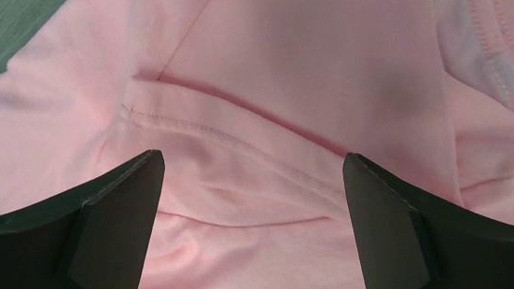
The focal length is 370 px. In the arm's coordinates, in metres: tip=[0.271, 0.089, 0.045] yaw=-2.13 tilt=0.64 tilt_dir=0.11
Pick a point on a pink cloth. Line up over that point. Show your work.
Pink cloth: at (261, 36)
Where the gripper would land: (279, 131)
Offset right in the image: about -0.009 m
Offset up in the image: about 0.044 m
Image right, in the arm's axes = (cos(yaw), sin(yaw)) = (cos(-2.13), sin(-2.13)) = (-0.531, -0.848)
Image up, in the arm's axes = (-sin(yaw), cos(yaw)) = (0.848, -0.531)
Move = offset right * image right + offset up * image up = -0.009 * (-0.531, -0.848) + 0.044 * (0.848, -0.531) = (0.042, -0.016) m
Goal = tip + move = (0.271, 0.089) + (0.042, -0.016) = (0.313, 0.073) m
Length of the move = sqrt(0.042^2 + (-0.016)^2) = 0.045 m
Lined up before moving (within 0.02 m)? 0.045 >= 0.02, so no
